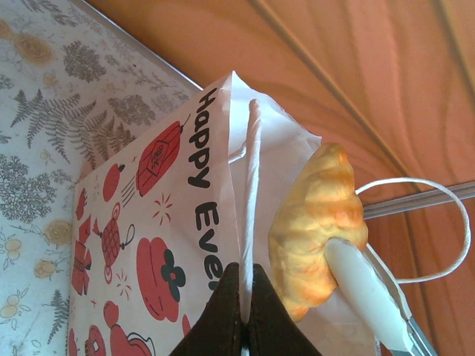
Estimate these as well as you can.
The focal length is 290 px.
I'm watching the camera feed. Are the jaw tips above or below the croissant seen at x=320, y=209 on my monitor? Below.
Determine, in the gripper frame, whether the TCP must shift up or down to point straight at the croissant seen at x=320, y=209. down
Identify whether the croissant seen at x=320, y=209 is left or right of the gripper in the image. right
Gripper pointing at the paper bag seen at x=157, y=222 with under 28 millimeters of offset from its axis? No.
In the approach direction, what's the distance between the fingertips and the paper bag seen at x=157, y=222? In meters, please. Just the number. 0.079
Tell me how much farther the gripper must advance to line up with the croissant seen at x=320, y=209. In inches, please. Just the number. 3.7
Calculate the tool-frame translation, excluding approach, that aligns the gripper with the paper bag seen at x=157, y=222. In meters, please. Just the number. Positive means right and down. [-0.053, 0.035]
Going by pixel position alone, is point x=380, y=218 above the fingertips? Yes.
